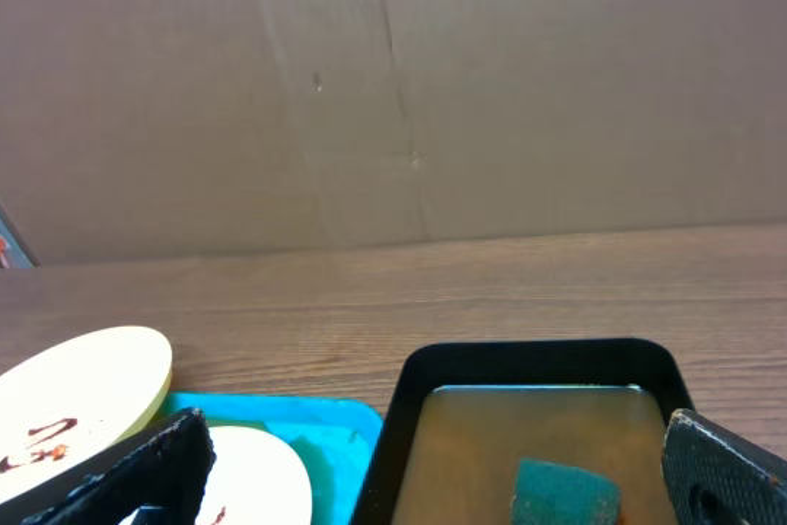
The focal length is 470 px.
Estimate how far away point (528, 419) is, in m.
0.335
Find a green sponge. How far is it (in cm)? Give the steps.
Location: (566, 496)
Endpoints: (516, 492), (620, 492)
Size in pixels = 620 - 516 = 104 px
True size ≈ 5.3 cm
Distance from the camera = focal length · true size / size in pixels = 470 · 5.3 / 104 = 24.0 cm
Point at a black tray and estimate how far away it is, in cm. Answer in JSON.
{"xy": [599, 362], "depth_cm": 34.4}
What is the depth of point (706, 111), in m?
0.514
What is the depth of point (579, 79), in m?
0.524
